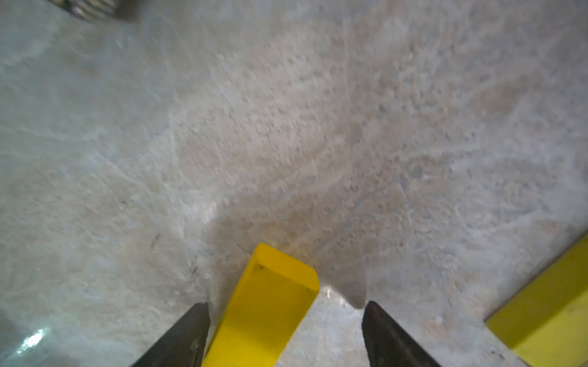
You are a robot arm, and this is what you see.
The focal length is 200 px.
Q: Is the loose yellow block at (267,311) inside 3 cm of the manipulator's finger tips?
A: Yes.
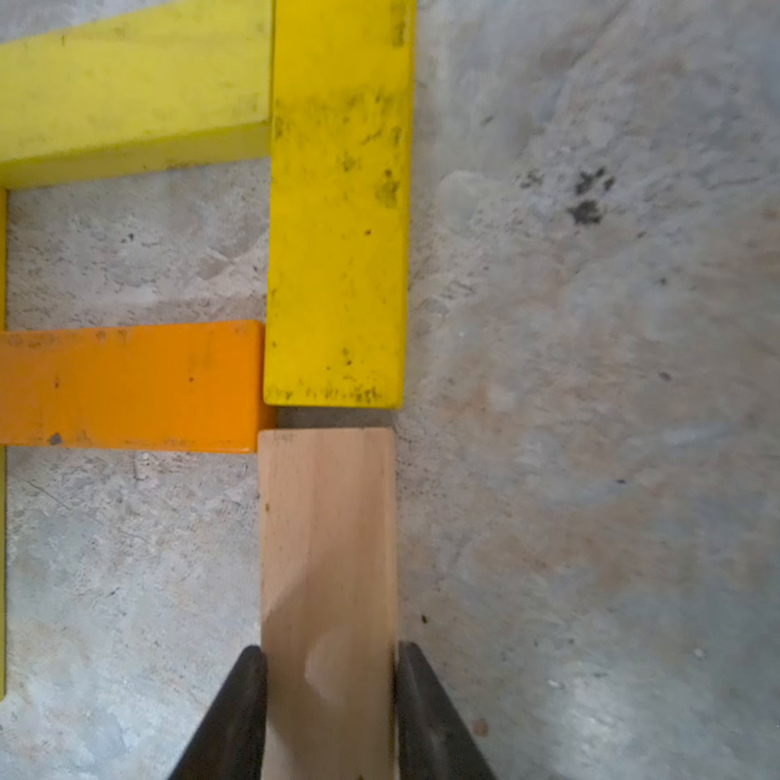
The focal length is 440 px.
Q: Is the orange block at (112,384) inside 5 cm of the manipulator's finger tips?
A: No.
